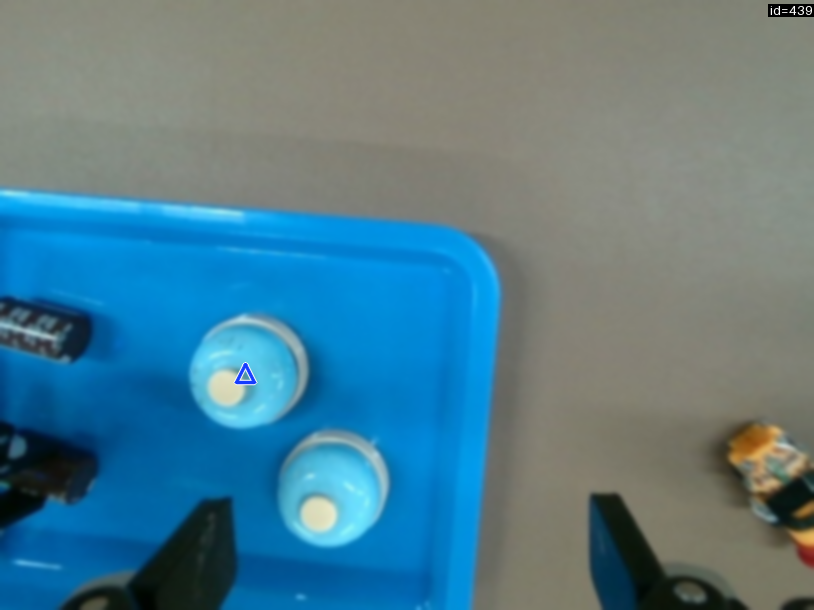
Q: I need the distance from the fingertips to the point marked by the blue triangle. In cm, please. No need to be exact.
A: approx 19 cm
